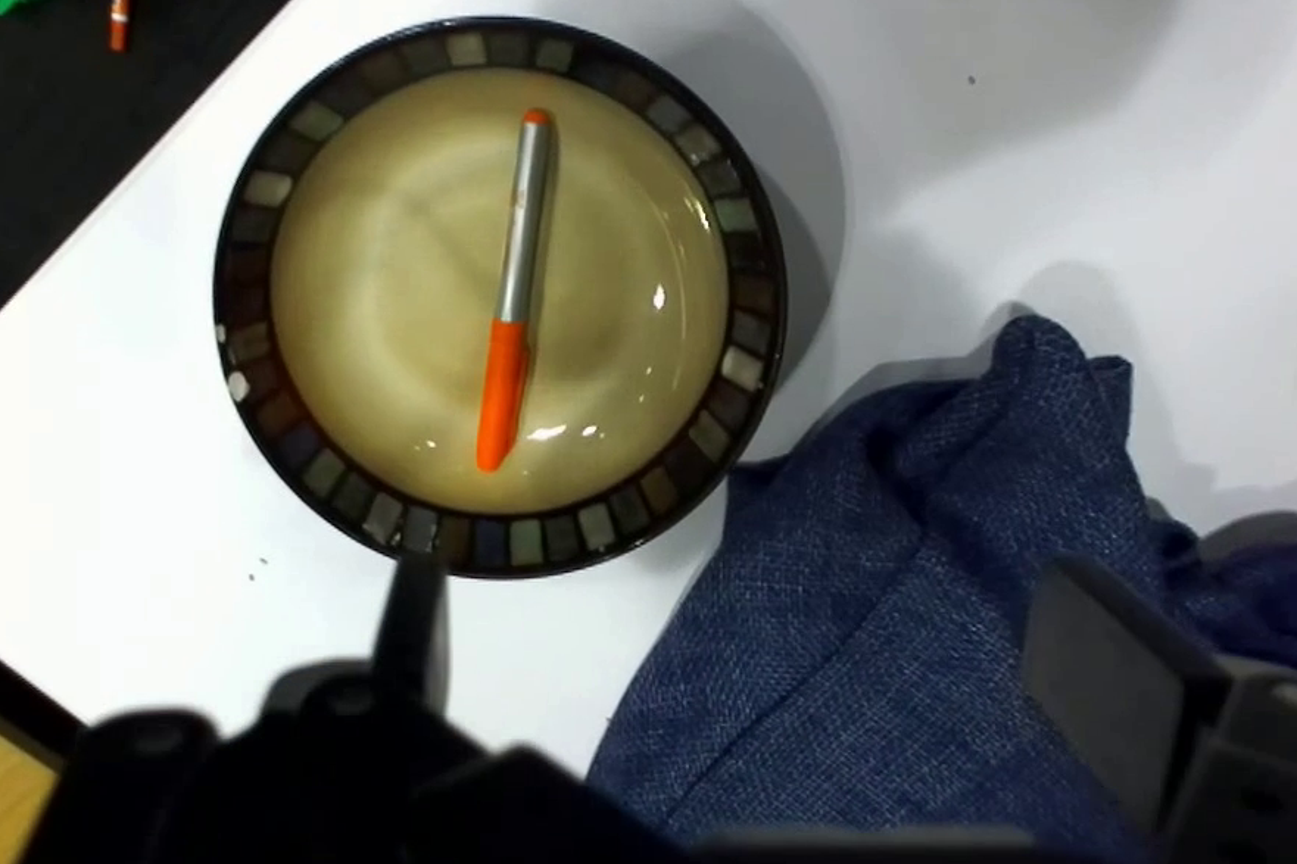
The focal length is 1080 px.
Edge to edge, how wide is the bowl @ <370, 200>? (in cm) Digits only.
19.5
i need the depth for the bowl @ <370, 200>
(in cm) Digits only.
40.0
Depth reading at the orange pencil-like stick @ <507, 355>? (in cm) Digits only.
42.1
